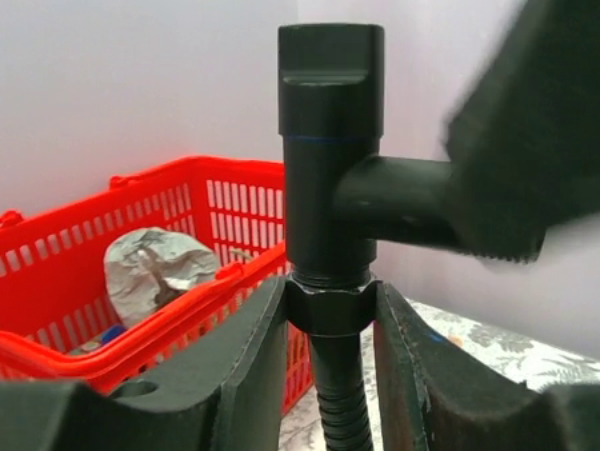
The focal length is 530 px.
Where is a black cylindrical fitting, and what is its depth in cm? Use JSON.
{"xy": [330, 63], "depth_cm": 11.7}
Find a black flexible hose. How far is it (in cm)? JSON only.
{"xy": [336, 356], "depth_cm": 13.5}
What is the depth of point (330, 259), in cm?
12.8
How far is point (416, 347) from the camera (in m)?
0.09
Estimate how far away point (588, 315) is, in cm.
73.1
